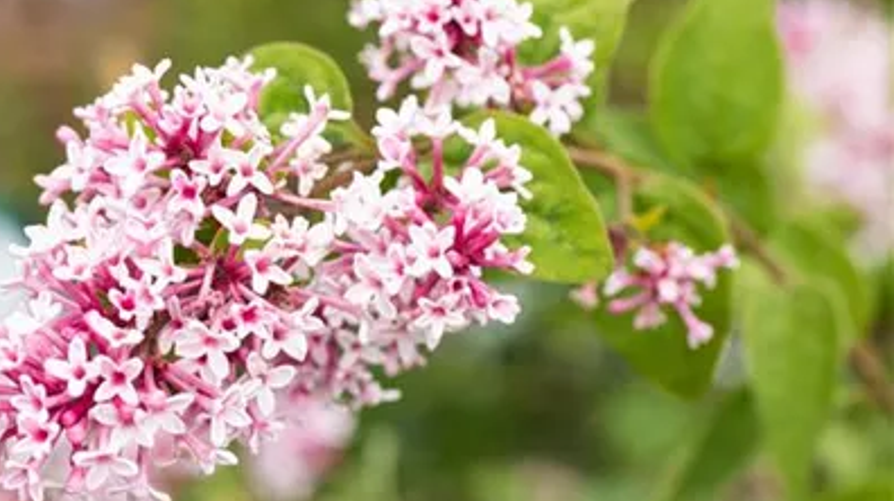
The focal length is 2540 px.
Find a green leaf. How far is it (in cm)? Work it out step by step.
Position in the image: (789, 368)
Edges: (782, 287), (802, 499)
Size in pixels = sqrt((802 - 782)^2 + (499 - 287)^2) = 213 px
Real size: about 3.8 cm
Distance = focal length * real size / size in pixels = 2540 * 3.8 / 213 = 45.3 cm
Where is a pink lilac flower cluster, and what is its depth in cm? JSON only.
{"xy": [229, 278], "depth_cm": 36.2}
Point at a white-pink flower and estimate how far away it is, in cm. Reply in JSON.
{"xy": [466, 39], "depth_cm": 38.7}
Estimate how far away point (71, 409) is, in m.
0.355
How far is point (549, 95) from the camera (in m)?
0.394
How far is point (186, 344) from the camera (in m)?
0.356
